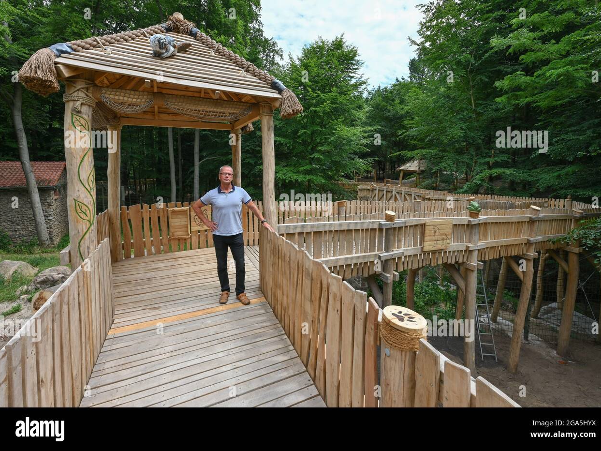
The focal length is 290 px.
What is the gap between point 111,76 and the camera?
4281mm

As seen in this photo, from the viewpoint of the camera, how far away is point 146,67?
438cm

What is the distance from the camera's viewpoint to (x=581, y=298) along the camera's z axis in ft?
42.6

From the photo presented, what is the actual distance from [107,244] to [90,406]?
2.26m

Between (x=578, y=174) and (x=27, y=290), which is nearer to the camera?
(x=27, y=290)

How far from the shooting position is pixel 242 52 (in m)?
16.1

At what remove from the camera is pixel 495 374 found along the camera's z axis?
29.2ft

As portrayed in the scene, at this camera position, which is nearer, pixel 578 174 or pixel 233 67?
pixel 233 67

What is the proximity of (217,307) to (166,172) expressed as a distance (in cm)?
2072

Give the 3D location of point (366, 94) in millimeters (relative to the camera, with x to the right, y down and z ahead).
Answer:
(9392, -18496, 40741)

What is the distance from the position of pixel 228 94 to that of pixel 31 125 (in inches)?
758

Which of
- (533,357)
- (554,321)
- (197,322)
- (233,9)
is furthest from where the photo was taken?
(233,9)

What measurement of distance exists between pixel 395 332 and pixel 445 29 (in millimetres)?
21455

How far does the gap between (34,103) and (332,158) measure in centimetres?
1734

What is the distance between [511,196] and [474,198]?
5891mm

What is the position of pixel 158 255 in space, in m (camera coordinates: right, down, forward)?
(-3.45, 0.72, 7.11)

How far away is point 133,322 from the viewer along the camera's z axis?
4.00 meters

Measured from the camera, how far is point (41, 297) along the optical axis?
546 centimetres

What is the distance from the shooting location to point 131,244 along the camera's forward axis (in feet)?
22.7

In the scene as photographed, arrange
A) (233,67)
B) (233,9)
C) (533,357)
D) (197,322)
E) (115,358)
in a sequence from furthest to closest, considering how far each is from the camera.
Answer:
(233,9)
(533,357)
(233,67)
(197,322)
(115,358)

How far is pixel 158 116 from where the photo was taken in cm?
733

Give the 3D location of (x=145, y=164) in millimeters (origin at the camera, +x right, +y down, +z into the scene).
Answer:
(-11567, -4544, 21870)

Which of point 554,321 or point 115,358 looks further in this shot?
point 554,321
